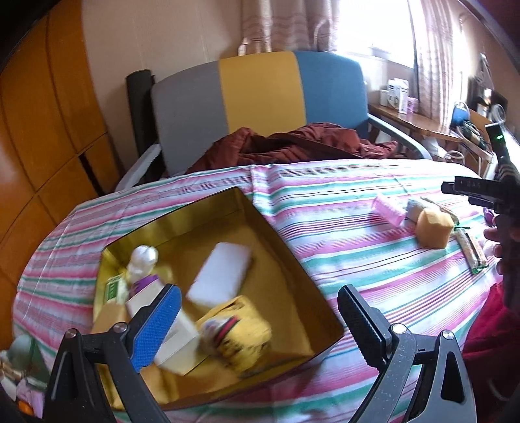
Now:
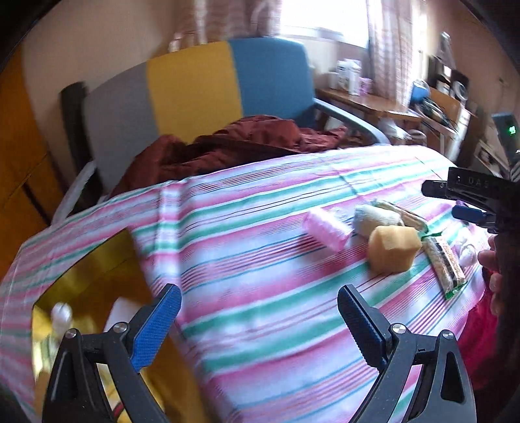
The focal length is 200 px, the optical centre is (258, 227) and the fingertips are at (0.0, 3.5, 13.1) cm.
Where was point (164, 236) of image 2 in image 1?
[259, 202]
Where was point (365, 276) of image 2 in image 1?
[415, 246]
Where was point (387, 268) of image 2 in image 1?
[429, 243]
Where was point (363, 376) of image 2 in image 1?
[416, 314]
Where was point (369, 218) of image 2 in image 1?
[418, 205]
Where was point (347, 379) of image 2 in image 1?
[407, 314]
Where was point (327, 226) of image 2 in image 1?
[389, 206]
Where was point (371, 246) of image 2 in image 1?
[420, 223]
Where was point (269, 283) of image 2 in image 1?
[350, 240]
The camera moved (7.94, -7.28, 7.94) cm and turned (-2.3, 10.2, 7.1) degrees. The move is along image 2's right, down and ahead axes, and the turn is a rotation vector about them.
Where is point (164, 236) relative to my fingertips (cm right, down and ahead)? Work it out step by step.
In image 1: (259, 202)
Lens distortion: too large to triangulate
Depth ≈ 29.5 cm
Right of the camera ≈ -15.1 cm
Down from the camera ≈ 1.3 cm
From the fingertips = (right, down, depth) − fingertips = (-15.1, 1.3, 29.5) − (0.0, 3.5, 13.1) = (-15.1, -2.2, 16.4) cm
Is that point where the fingertips would close? no
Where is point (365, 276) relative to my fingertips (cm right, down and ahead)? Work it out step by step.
In image 1: (415, 246)
Lens distortion: too large to triangulate
Depth ≈ 22.6 cm
Right of the camera ≈ 13.7 cm
Down from the camera ≈ 6.3 cm
From the fingertips = (right, down, depth) − fingertips = (13.7, 6.3, 22.6) − (0.0, 3.5, 13.1) = (13.7, 2.8, 9.5) cm
Is that point where the fingertips would close? no
